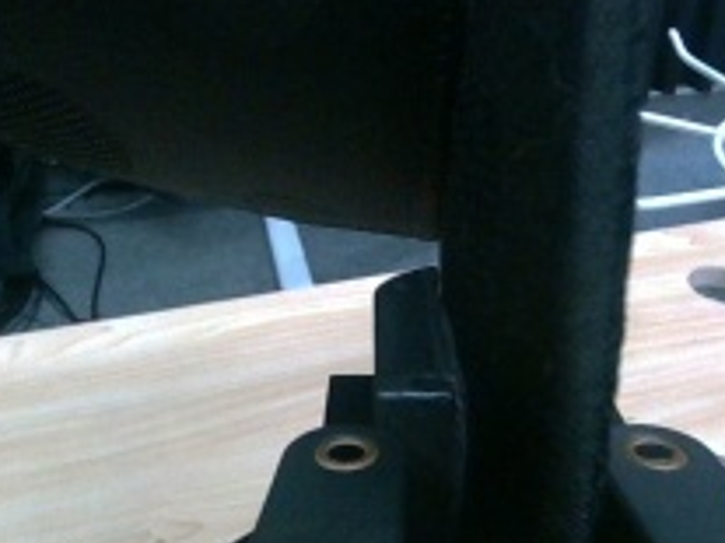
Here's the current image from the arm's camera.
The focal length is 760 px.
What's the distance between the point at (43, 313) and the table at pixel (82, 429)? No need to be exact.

1.2 m.

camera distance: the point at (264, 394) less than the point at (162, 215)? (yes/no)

Yes.

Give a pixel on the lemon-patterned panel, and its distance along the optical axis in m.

The camera can't see the lemon-patterned panel from here.

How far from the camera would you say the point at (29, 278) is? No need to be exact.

1.6 m.

